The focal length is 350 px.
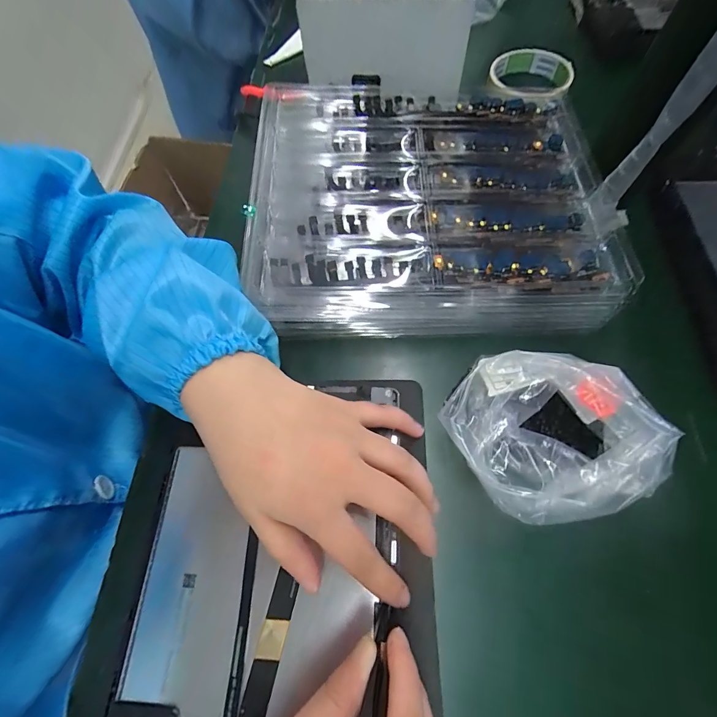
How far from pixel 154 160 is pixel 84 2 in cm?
68.7

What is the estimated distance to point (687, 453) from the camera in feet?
1.048

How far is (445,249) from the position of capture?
0.857ft

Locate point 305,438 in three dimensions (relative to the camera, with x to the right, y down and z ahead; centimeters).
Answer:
(-2.7, 4.1, 18.3)

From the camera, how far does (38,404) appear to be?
23.7cm

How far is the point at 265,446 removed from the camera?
0.176 meters

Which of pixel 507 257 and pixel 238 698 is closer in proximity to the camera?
pixel 238 698

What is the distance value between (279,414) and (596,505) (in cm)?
17.7

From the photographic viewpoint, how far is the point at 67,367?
0.822 feet

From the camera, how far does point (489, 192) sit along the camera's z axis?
28.5cm

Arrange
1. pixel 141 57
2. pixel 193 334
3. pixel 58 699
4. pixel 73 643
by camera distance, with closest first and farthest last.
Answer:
pixel 193 334
pixel 73 643
pixel 58 699
pixel 141 57

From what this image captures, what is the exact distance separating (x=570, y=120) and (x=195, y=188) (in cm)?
65.9

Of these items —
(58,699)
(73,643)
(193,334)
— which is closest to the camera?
(193,334)

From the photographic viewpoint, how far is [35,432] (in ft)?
0.775

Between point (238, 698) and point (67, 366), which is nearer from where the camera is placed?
point (238, 698)

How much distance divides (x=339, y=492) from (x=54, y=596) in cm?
22.7

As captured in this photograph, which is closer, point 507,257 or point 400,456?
point 400,456

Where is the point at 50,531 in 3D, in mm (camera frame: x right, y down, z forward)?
(-197, 111, 226)

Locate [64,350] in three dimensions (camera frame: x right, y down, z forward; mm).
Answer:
(-204, -6, 245)

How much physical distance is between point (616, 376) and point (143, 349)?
10.84 inches

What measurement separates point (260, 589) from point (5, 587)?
14.8 cm

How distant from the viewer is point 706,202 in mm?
308

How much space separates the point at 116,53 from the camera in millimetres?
1022
